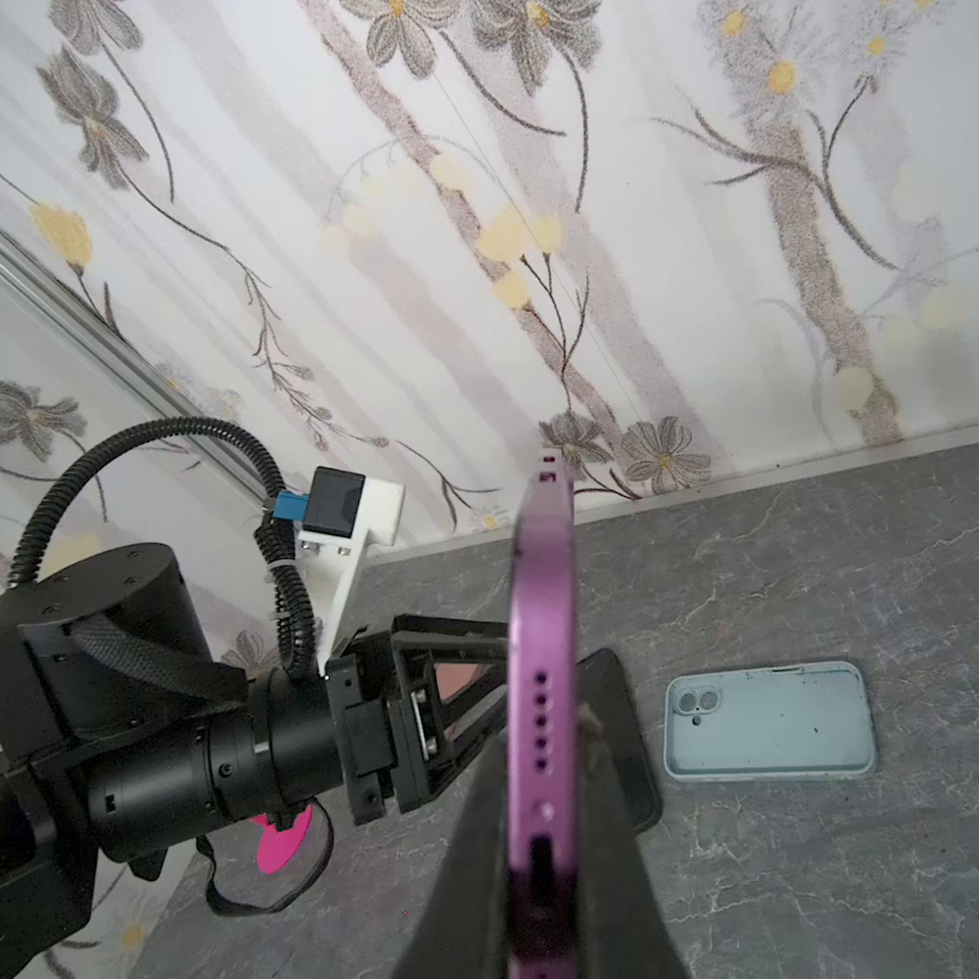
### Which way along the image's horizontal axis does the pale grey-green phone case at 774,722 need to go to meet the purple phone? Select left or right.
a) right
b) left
b

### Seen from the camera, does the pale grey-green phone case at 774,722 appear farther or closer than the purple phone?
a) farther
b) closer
a

